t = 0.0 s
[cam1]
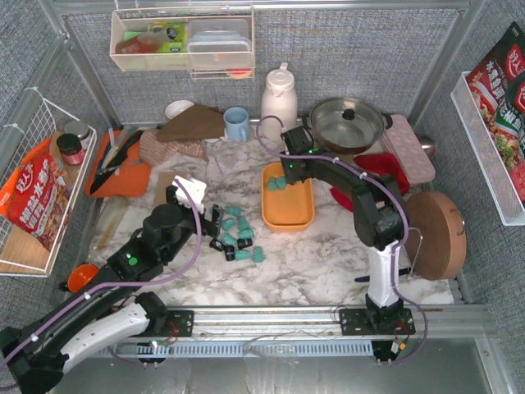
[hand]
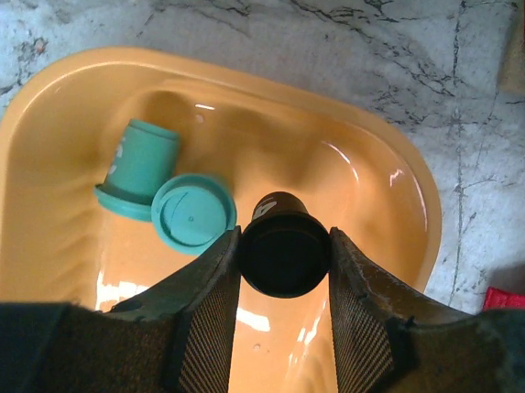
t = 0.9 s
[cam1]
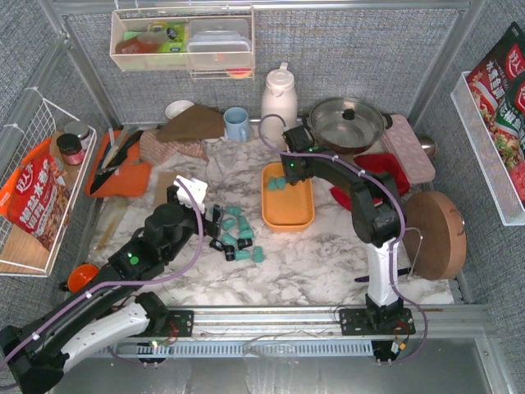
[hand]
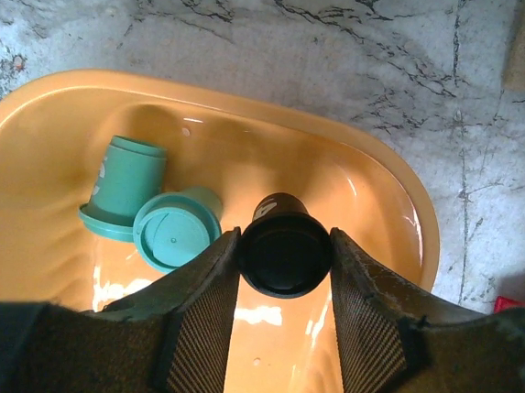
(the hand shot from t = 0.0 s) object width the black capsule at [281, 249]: 35 mm
